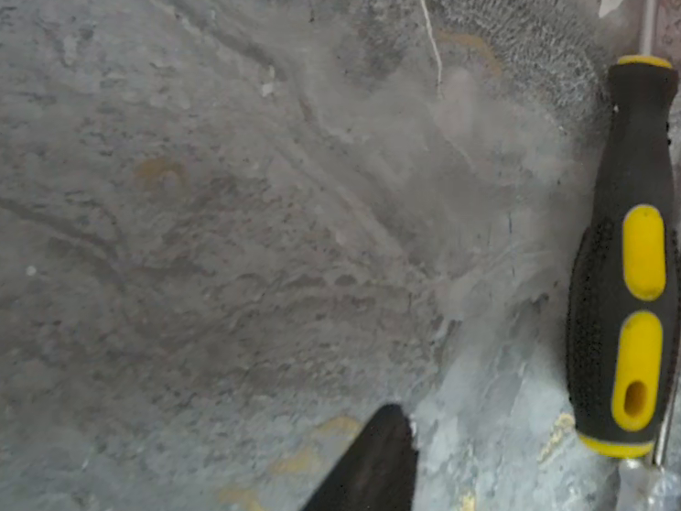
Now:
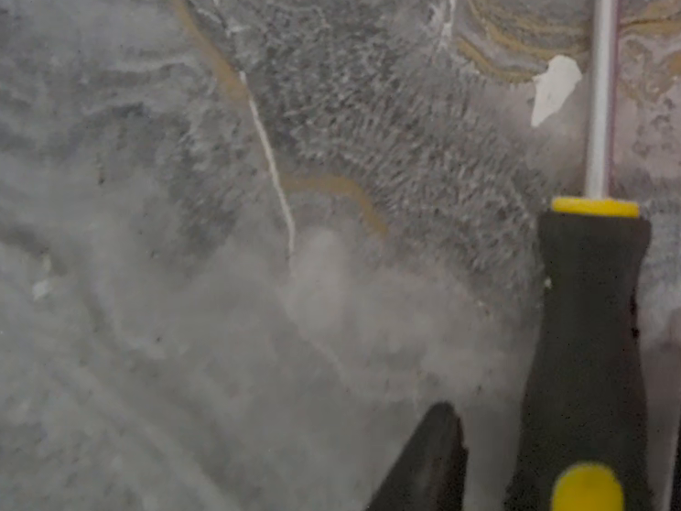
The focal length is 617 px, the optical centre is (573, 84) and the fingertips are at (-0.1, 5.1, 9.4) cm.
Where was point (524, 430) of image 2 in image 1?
[598, 200]
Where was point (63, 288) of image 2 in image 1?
[283, 89]
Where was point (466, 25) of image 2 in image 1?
out of view
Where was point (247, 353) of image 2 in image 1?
[408, 145]
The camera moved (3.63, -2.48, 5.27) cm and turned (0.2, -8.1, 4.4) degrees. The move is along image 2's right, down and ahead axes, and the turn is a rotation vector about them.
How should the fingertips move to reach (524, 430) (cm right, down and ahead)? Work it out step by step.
In image 1: (598, 200)
Lens distortion: small
Corrected for the turn = (598, 200) rotated by (-0.2, 8.1, -4.4) degrees = (696, 199)
Disparity in y = 199 − 430 = -231 px
Pixels from centre = 199 − 84 = 115 px
Depth = (focal length × move down − pixels from centre × move ahead) / disparity = (617 × (-2.48) − 115 × 5.27) / (-231) = (-1530.16 − 606.05) / (-231) = -2136.21 / (-231) = 9.2 cm
Right of the camera ≈ -0.7 cm
Down from the camera ≈ 4.9 cm
Offset = (right, down, depth) − fingertips = (-0.7, 4.9, 9.2) − (-0.1, 5.1, 9.4) = (-0.6, -0.2, -0.2) cm
Between the fingers? yes
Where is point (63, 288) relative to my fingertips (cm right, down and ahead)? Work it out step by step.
In image 1: (283, 89)
Lens distortion: small
Corrected for the turn = (283, 89) rotated by (-0.2, 8.1, -4.4) degrees = (385, 109)
Disparity in x = 385 − 63 = 322 px
Pixels from centre = 385 − 573 = -188 px
Depth = (focal length × move right − pixels from centre × move ahead) / disparity = (617 × 3.63 − (-188) × 5.27) / 322 = (2239.71 − (-990.76)) / 322 = 3230.47 / 322 = 10.0 cm
Right of the camera ≈ -8.3 cm
Down from the camera ≈ 3.1 cm
Offset = (right, down, depth) − fingertips = (-8.3, 3.1, 10.0) − (-0.1, 5.1, 9.4) = (-8.2, -2.0, 0.6) cm
Between the fingers? no
